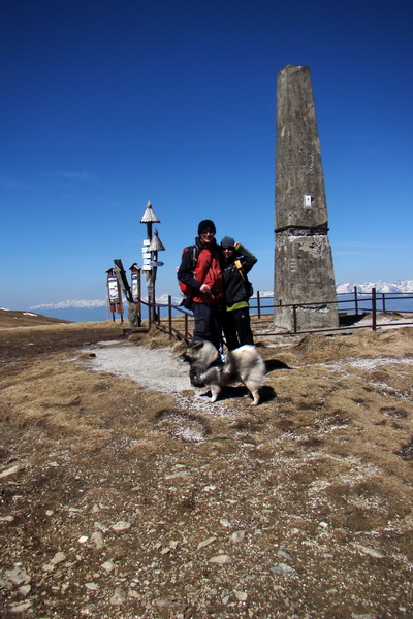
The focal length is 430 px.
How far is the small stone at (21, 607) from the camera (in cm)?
227.7
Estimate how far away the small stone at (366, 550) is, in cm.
259.8
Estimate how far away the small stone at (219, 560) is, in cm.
257.4
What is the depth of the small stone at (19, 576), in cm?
249.6
